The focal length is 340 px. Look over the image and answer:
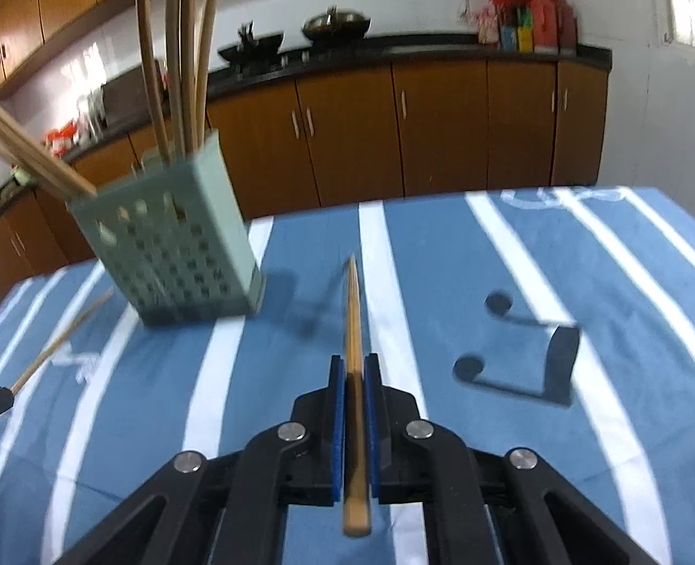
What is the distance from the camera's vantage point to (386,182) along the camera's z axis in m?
1.431

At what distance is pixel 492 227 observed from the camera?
32.8 cm

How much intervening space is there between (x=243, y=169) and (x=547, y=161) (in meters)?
1.449

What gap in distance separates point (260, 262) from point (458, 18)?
192.6 centimetres

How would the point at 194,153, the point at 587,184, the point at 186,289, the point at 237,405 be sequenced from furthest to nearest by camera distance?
the point at 587,184 > the point at 186,289 > the point at 237,405 > the point at 194,153

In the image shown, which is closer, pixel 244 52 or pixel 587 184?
pixel 244 52

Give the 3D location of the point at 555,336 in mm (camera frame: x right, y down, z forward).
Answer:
(153, 40, 211)

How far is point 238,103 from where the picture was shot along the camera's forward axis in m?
1.141

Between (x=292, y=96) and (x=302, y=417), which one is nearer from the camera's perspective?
(x=302, y=417)

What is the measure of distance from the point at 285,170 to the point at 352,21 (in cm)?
73.9

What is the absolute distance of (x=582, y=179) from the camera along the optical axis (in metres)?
1.458

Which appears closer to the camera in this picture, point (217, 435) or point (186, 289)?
point (217, 435)

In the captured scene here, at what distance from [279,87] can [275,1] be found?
2.417ft

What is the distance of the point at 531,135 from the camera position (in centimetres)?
130.5

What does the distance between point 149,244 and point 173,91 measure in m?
0.123

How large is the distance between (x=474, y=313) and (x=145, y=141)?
4.831ft

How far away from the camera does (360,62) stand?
1089 millimetres

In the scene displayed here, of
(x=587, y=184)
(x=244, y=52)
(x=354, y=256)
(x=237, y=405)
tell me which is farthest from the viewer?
(x=587, y=184)

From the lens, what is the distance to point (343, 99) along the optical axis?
1.181 meters

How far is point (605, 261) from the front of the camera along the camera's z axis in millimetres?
262

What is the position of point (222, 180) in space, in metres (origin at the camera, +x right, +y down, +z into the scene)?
(-0.093, -0.075, 0.229)

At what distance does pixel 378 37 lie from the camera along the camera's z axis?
4.743 ft

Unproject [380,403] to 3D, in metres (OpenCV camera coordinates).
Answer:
(0.009, 0.032, 0.084)
